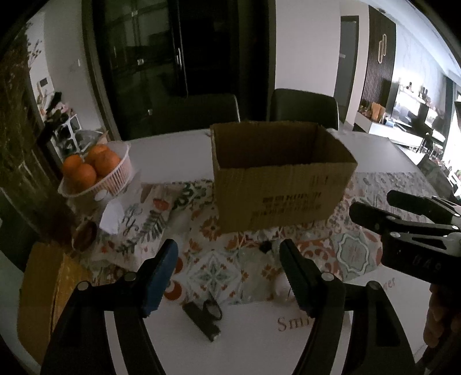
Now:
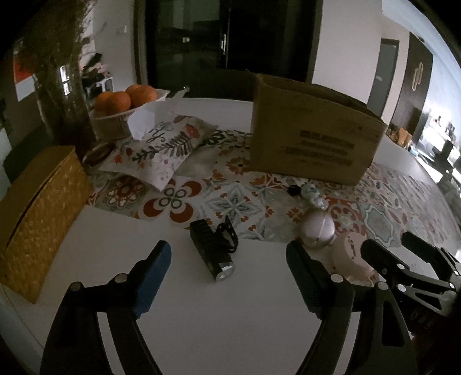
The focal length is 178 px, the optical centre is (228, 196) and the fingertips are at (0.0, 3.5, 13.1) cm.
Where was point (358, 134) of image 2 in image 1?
[325, 182]
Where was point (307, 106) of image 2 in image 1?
[265, 179]
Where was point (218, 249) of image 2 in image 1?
[208, 318]
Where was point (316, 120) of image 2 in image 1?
[278, 186]
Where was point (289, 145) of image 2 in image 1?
[254, 210]
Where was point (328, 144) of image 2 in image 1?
[294, 200]
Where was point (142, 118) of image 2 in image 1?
[113, 212]
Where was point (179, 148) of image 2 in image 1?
[153, 229]
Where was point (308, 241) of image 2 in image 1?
[280, 299]
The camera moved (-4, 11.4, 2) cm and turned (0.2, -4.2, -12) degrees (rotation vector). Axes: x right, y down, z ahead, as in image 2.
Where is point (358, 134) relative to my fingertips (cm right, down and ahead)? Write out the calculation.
In image 1: (325, 182)
Lens distortion: too large to triangulate
Estimated depth: about 21.6 cm
Right of the camera: about 21.0 cm
Down from the camera: about -10.0 cm
Offset = (right, down, depth) - fingertips = (21.0, -10.0, 21.6) - (0.0, 3.5, 13.1) = (21.0, -13.5, 8.5) cm
Would closing now pinch that exact spot? no
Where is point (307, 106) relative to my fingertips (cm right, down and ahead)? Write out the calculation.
In image 1: (265, 179)
Lens distortion: too large to triangulate
Estimated depth: about 20.5 cm
Right of the camera: about 10.9 cm
Down from the camera: about -12.4 cm
Offset = (right, down, depth) - fingertips = (10.9, -12.4, 20.5) - (0.0, 3.5, 13.1) = (10.9, -15.9, 7.4) cm
Would closing now pinch that exact spot? no
